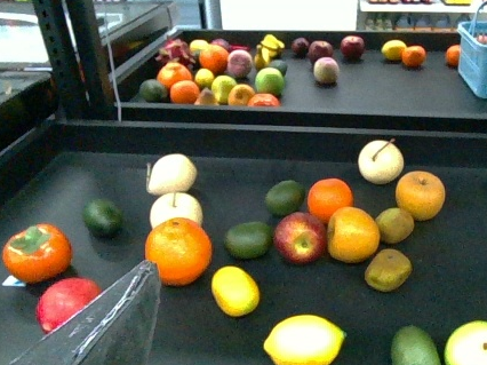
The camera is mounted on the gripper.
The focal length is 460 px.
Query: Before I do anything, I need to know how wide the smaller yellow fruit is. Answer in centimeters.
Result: 7.7
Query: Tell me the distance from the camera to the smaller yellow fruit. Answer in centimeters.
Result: 61.8
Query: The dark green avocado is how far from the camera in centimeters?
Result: 52.6
